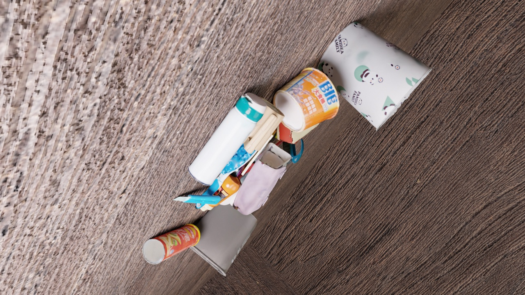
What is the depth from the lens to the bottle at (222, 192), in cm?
114.5
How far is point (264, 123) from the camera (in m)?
0.83
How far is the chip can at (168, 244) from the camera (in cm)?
110.6
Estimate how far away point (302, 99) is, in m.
0.92
